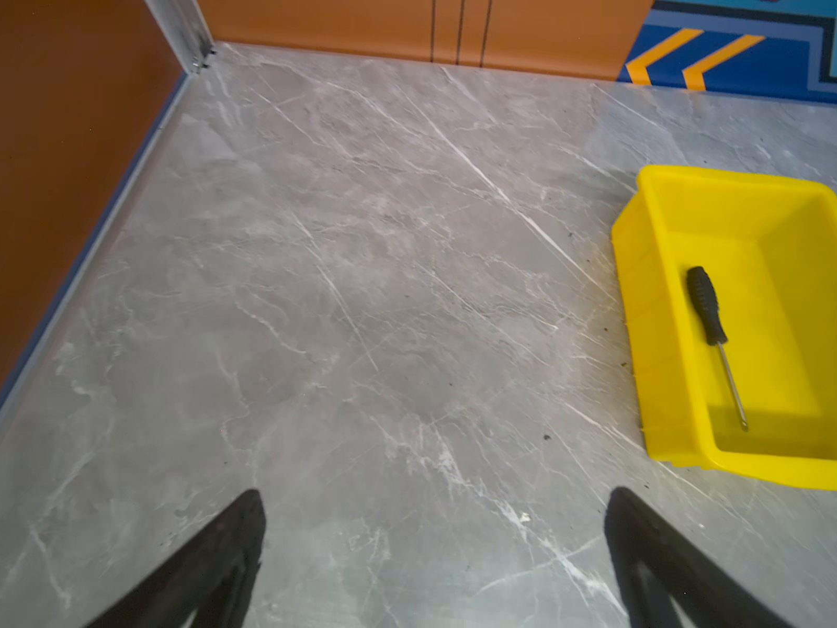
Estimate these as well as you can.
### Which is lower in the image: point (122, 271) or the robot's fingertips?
the robot's fingertips

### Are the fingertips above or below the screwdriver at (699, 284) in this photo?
below

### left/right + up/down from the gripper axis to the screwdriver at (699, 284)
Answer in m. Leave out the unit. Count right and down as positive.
0.248, 0.045

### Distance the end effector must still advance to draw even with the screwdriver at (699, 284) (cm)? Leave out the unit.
25.0

